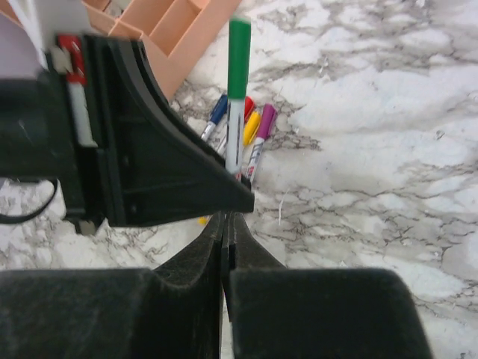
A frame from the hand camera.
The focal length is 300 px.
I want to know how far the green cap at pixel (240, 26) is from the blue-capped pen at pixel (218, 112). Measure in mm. 214 mm
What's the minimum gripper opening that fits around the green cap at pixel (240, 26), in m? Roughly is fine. 0.01 m
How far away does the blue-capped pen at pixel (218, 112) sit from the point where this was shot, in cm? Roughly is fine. 36 cm
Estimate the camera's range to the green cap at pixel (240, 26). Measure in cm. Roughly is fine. 15 cm
